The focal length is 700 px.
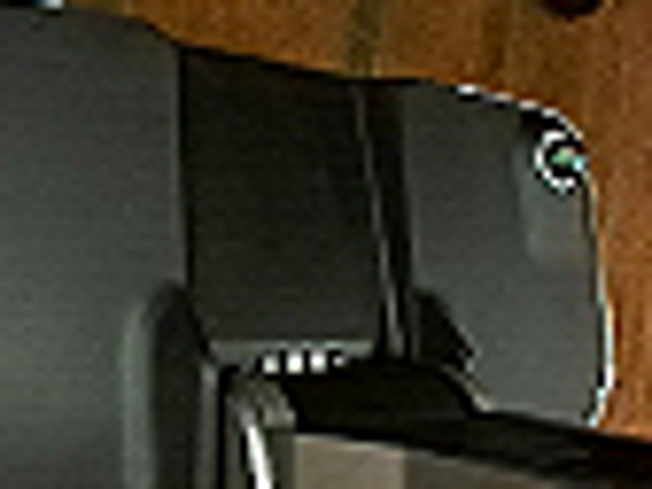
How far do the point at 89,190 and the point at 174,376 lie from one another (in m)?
0.127

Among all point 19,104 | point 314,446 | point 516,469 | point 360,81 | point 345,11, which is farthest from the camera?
point 345,11

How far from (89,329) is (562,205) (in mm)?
445

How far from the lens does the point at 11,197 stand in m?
0.414

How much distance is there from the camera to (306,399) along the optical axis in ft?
1.294

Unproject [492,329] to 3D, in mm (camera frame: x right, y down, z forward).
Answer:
(140, 73, 593)

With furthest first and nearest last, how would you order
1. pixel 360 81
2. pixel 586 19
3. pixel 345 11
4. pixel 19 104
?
pixel 586 19 → pixel 345 11 → pixel 360 81 → pixel 19 104

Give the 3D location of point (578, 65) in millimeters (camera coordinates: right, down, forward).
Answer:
(392, -277, 1123)

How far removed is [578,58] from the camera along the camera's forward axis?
1.123 metres

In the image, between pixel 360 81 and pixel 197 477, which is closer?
pixel 197 477

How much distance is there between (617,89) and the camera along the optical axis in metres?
1.174

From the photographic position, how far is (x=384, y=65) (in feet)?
3.032

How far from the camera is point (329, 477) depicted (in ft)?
1.086

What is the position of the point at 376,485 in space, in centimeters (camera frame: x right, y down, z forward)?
(2.2, 10.6, 30.5)

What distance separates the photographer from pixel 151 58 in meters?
0.475

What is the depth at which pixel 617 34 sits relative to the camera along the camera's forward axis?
3.879 feet

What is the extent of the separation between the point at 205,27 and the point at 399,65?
0.877 ft

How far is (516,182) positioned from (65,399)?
0.422 metres

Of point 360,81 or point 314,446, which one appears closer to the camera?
point 314,446

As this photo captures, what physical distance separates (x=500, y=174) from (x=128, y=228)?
1.112 feet

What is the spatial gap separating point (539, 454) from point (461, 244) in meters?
0.337

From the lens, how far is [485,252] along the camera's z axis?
1.984ft

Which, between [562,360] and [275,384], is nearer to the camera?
[275,384]
